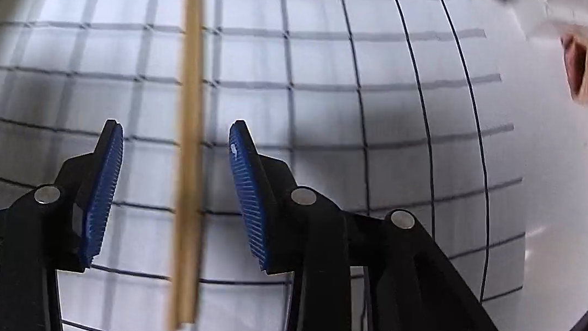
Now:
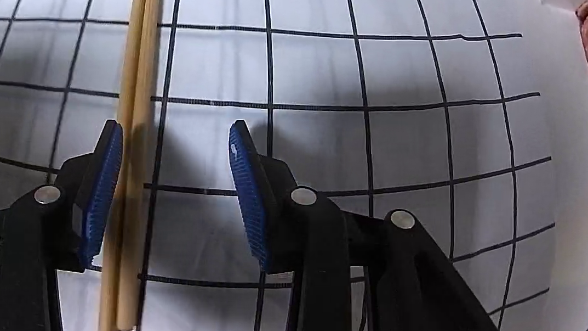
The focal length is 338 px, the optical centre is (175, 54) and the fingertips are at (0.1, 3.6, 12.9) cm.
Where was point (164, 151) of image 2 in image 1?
[214, 185]
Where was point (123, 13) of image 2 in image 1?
[171, 73]
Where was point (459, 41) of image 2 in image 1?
[444, 89]
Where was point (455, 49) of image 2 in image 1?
[440, 94]
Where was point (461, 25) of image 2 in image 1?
[446, 72]
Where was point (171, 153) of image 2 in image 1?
[219, 187]
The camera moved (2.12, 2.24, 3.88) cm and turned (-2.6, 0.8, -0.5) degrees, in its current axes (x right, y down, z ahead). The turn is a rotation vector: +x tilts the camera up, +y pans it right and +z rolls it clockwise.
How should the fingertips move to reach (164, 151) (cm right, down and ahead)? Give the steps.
Same point in image 1: (214, 185)
Lens distortion: small
Without the rotation = (214, 185) rotated by (2.6, -0.8, 0.5) degrees = (208, 168)
Disparity in x = 208 - 164 = 44 px
Pixels from centre = 208 - 175 = 33 px
Depth = (focal length * move right - pixels from centre * move ahead) / disparity = (338 * 2.12 - 33 * 3.88) / 44 = (716.56 - 128.04) / 44 = 588.52 / 44 = 13.4 cm
Right of the camera: about -0.4 cm
Down from the camera: about 4.0 cm
Offset = (right, down, depth) - fingertips = (-0.4, 4.0, 13.4) - (0.1, 3.6, 12.9) = (-0.5, 0.4, 0.5) cm
Is that point where the fingertips would close? yes
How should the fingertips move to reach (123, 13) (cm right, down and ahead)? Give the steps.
Same point in image 1: (171, 73)
Lens distortion: small
Without the rotation = (171, 73) rotated by (2.6, -0.8, 0.5) degrees = (166, 58)
Disparity in y = 58 - 13 = 45 px
Pixels from centre = 58 - 54 = 4 px
Depth = (focal length * move down - pixels from centre * move ahead) / disparity = (338 * 2.24 - 4 * 3.88) / 45 = (757.12 - 15.52) / 45 = 741.6 / 45 = 16.5 cm
Right of the camera = (x - centre x) * depth / focal length = (123 - 175) * 16.5 / 338 = -2.5 cm
Down from the camera = (y - centre y) * depth / focal length = (13 - 54) * 16.5 / 338 = -2.0 cm
Offset = (right, down, depth) - fingertips = (-2.5, -2.0, 16.5) - (0.1, 3.6, 12.9) = (-2.6, -5.6, 3.6) cm
Is that point where the fingertips would close? no
